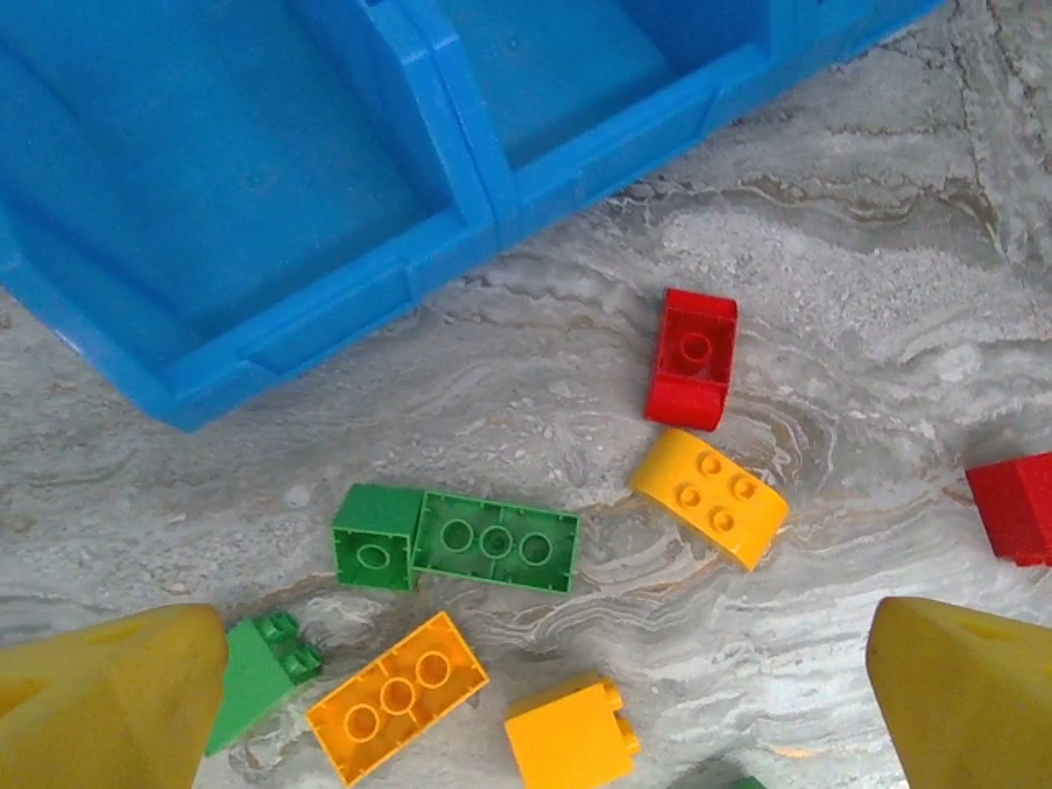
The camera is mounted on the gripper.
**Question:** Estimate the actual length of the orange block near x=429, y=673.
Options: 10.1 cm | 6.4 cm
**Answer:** 6.4 cm

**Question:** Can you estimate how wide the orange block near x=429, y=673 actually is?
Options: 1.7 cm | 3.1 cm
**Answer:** 3.1 cm

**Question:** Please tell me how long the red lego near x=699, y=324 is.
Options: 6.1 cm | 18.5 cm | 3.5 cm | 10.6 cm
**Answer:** 6.1 cm

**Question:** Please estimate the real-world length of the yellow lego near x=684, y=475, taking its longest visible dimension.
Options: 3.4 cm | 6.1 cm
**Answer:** 6.1 cm

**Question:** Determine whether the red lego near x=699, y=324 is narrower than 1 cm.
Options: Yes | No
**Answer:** No

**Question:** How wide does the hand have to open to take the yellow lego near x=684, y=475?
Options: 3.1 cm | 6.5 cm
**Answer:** 3.1 cm

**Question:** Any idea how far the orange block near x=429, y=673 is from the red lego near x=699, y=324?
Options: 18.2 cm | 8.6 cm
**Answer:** 18.2 cm

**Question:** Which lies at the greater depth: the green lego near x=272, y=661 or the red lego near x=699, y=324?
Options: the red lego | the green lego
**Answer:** the red lego

